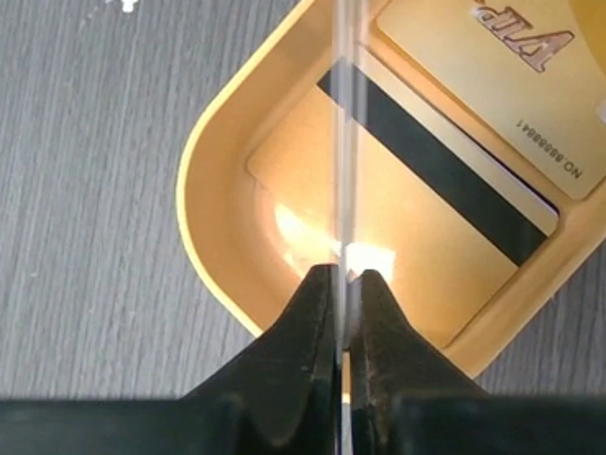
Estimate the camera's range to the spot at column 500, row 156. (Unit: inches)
8.4
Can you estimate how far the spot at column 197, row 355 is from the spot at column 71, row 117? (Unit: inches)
3.7
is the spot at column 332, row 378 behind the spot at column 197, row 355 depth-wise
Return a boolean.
false
